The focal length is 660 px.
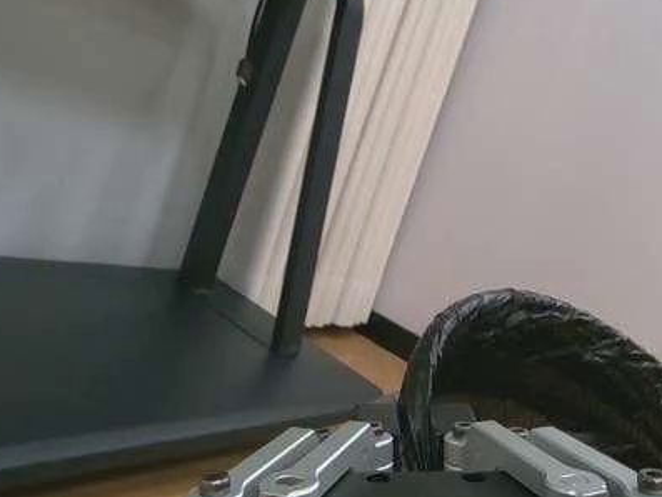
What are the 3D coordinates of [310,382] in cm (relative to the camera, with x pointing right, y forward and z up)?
(-2.4, 83.3, -17.0)

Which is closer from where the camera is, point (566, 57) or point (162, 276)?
point (162, 276)

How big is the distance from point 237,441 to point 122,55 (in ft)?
1.872

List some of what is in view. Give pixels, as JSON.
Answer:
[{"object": "mesh band", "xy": [594, 391]}]

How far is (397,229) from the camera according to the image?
1.331 m

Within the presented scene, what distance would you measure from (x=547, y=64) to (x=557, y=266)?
1.219ft

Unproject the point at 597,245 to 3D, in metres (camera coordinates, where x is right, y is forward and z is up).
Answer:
(0.465, 1.118, 0.004)

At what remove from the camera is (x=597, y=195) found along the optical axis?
112.3 centimetres

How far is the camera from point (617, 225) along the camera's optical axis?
1.099 meters

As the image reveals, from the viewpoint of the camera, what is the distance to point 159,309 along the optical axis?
0.904 meters

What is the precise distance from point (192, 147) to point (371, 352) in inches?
20.37

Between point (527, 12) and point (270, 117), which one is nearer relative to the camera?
point (270, 117)

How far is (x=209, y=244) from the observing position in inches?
39.72

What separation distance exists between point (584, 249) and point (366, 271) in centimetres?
41.4

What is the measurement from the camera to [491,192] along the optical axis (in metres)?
1.246

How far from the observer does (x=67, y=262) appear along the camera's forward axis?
96.2 centimetres

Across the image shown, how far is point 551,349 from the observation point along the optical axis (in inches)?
11.55

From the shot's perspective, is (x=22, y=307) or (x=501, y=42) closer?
(x=22, y=307)
